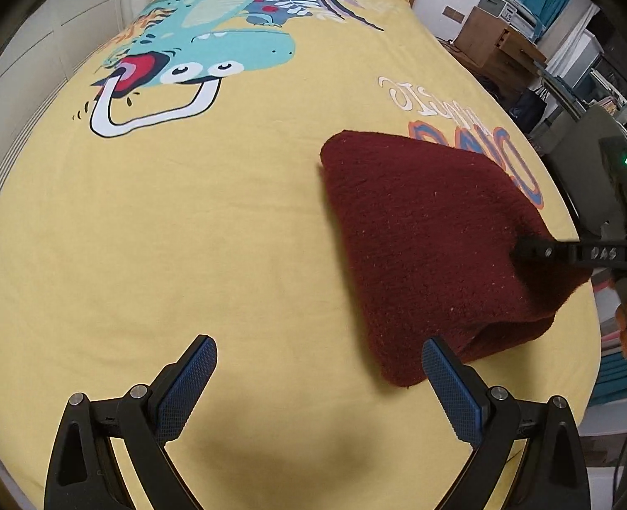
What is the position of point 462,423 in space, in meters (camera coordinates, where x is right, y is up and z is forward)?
(0.050, -0.056, 0.061)

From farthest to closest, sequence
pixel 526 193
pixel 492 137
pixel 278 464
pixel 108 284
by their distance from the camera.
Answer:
pixel 492 137, pixel 526 193, pixel 108 284, pixel 278 464

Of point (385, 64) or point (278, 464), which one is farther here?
point (385, 64)

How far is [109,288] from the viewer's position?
7.31 inches

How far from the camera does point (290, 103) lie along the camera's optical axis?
1.016ft

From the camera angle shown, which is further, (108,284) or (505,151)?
(505,151)

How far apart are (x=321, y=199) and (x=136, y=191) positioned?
0.206m

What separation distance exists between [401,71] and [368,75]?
124 mm

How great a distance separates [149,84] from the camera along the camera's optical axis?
303mm

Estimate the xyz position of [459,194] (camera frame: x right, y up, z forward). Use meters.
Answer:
(0.130, 0.055, 0.197)

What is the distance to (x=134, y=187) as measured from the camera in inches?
8.96

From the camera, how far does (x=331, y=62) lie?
389mm

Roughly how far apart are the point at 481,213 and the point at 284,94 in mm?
302

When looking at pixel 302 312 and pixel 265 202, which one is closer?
pixel 302 312

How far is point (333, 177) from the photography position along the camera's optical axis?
0.758 feet

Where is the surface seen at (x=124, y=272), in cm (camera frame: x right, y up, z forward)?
(-18.1, -1.4, 19.5)

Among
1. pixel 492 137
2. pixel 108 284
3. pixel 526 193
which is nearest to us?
pixel 108 284

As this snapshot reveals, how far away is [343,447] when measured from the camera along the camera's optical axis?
16.9 centimetres

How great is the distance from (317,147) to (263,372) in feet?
0.790

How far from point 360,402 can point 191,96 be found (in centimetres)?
43.9

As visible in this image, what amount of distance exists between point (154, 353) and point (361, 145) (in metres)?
0.267

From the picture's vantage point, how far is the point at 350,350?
0.661 ft

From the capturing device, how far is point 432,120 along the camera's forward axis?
35.5 cm
